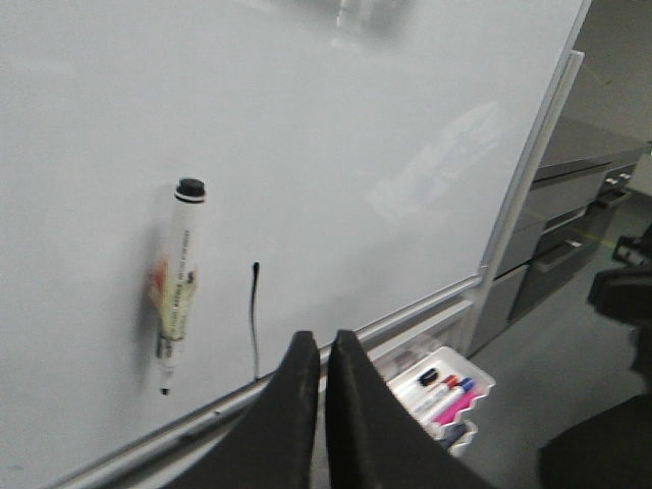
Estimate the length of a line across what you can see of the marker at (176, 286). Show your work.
Actual span ≈ 1.8 cm
Edge pixels: (161, 284), (194, 289)
Apparent span = √((194 - 161)² + (289 - 284)²) = 33 px
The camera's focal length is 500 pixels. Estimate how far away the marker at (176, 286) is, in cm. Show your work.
Depth = focal length · actual span / apparent span = 500 · 1.8 / 33 = 27.3 cm
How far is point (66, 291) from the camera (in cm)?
25.2
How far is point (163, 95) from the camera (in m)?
0.245
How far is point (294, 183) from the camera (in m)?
0.343
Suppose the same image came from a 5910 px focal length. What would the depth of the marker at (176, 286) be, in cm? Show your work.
Depth = focal length · actual span / apparent span = 5910 · 1.8 / 33 = 322.4 cm
